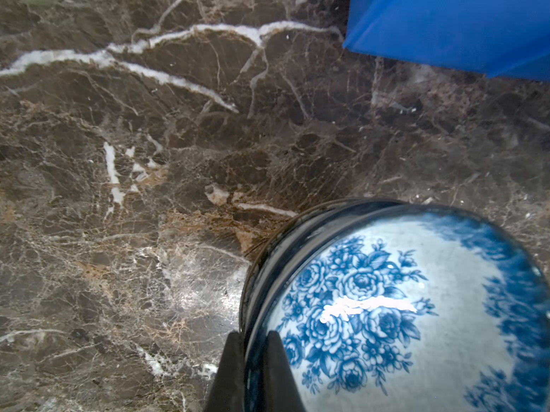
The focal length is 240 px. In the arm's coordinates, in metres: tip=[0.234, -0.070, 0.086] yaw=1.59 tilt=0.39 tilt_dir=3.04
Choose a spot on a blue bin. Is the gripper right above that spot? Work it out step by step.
Blue bin: pixel (522, 39)
Spot straight below the gripper: (249, 350)
Offset right in the image ~ 0.147 m
Offset up in the image ~ 0.132 m
Image right, in the arm's axes = (cos(yaw), sin(yaw)) = (cos(1.59), sin(1.59)) = (-0.019, 1.000)
Image up, in the arm's axes = (-sin(yaw), cos(yaw)) = (-1.000, -0.019)
Move = offset right * image right + offset up * image up = 0.147 * (-0.019, 1.000) + 0.132 * (-1.000, -0.019) = (-0.135, 0.144) m
Target = tip + move = (0.234, -0.070) + (-0.135, 0.144) = (0.099, 0.074) m
Length of the move = sqrt((-0.135)**2 + 0.144**2) = 0.197 m
Lined up (within 0.02 m)? 0.197 >= 0.02, so no
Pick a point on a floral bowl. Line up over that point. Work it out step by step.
Floral bowl: pixel (408, 310)
Spot straight below the gripper: (249, 350)
Offset right in the image ~ 0.088 m
Offset up in the image ~ -0.001 m
Image right, in the arm's axes = (cos(yaw), sin(yaw)) = (cos(1.59), sin(1.59)) = (-0.019, 1.000)
Image up, in the arm's axes = (-sin(yaw), cos(yaw)) = (-1.000, -0.019)
Move = offset right * image right + offset up * image up = 0.088 * (-0.019, 1.000) + (-0.001) * (-1.000, -0.019) = (-0.001, 0.088) m
Target = tip + move = (0.234, -0.070) + (-0.001, 0.088) = (0.233, 0.018) m
Length of the move = sqrt((-0.001)**2 + 0.088**2) = 0.088 m
Lined up already (within 0.02 m)? 0.088 >= 0.02, so no
